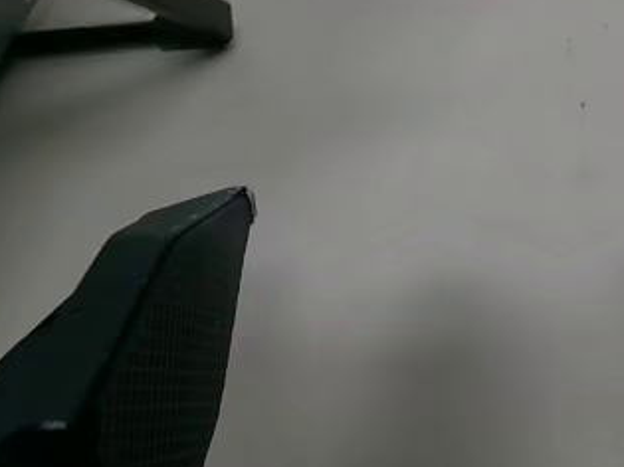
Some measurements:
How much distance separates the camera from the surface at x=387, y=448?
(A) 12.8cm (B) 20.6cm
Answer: A
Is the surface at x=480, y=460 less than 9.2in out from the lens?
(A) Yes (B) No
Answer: A
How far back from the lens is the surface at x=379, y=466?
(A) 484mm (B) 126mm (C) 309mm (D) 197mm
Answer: B
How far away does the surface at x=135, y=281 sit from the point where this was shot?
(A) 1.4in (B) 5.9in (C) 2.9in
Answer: C
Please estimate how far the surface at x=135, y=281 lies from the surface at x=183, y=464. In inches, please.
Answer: 0.8in.
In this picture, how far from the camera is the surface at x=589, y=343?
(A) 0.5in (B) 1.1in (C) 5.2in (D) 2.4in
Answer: C
